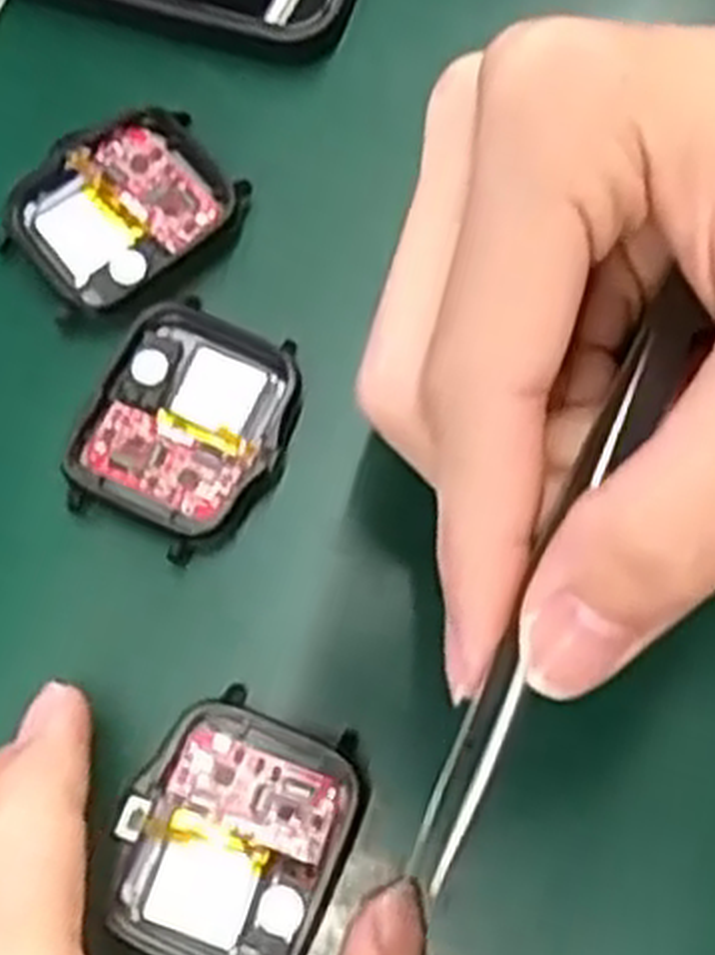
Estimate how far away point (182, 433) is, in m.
0.237
